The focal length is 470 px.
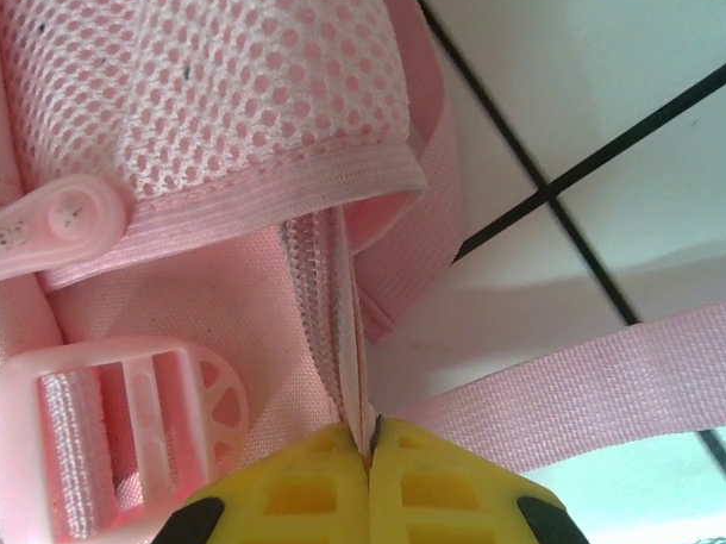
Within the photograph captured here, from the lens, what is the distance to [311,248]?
88mm

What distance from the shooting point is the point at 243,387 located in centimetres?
12.4

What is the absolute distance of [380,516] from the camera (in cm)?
5.9

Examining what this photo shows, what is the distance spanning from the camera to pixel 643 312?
124mm

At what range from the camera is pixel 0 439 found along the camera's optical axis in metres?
0.09

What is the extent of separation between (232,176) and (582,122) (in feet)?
0.31

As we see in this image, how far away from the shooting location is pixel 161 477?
9.8cm

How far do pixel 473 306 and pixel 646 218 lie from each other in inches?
2.16

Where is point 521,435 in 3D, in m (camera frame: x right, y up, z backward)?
(0.043, -0.044, -0.128)

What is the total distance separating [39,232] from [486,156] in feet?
0.38

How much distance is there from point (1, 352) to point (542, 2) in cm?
16.0

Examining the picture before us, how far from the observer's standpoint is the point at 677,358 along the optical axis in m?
0.12

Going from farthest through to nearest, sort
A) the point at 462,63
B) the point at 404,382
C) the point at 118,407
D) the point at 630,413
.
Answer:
the point at 404,382 → the point at 462,63 → the point at 630,413 → the point at 118,407

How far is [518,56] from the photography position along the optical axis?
133 mm

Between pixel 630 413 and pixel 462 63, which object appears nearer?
pixel 630 413

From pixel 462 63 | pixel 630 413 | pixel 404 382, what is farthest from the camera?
pixel 404 382

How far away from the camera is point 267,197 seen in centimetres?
8.0

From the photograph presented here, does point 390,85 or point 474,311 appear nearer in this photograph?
point 390,85

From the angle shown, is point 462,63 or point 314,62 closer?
point 314,62

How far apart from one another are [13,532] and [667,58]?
6.87 inches

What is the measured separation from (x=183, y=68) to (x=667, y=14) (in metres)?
0.11

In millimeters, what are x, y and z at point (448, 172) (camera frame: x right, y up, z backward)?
(26, 30, -144)

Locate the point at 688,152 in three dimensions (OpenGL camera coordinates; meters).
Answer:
(0.078, 0.029, -0.113)
